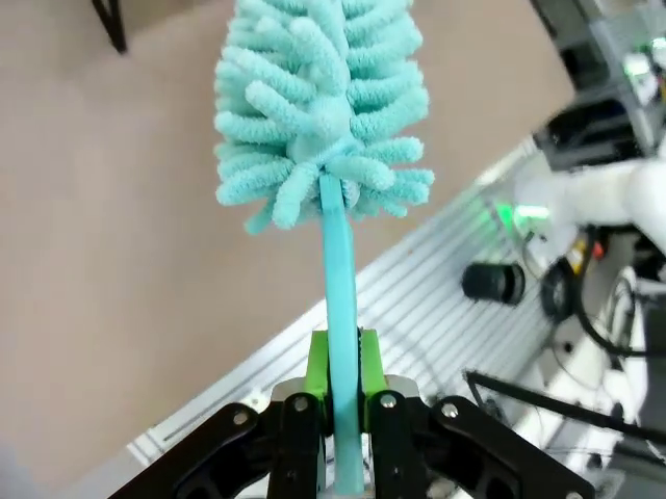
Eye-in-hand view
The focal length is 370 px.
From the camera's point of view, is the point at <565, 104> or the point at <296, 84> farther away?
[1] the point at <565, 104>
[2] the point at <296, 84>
1
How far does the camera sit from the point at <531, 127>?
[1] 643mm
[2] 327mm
1
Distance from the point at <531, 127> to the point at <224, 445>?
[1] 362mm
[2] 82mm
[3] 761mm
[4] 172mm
3
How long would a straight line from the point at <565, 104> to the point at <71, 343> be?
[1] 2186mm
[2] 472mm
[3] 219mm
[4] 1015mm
4
